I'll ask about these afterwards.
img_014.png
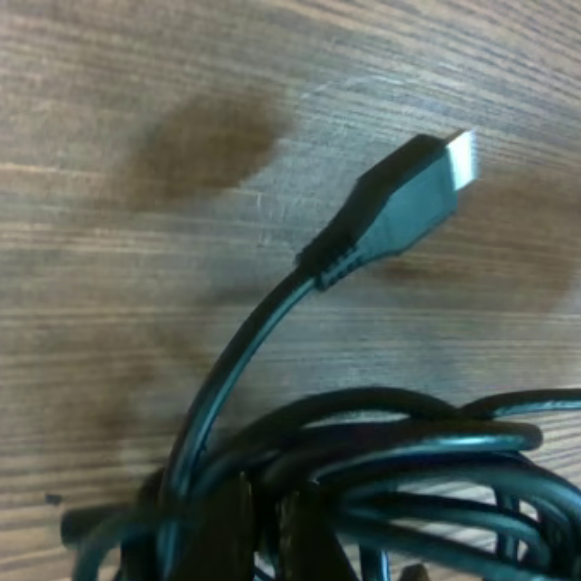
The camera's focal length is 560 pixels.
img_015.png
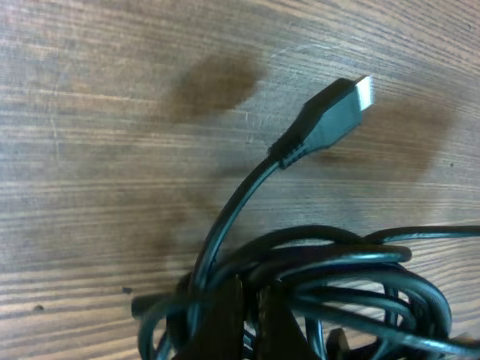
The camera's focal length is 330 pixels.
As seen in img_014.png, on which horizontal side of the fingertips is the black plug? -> right
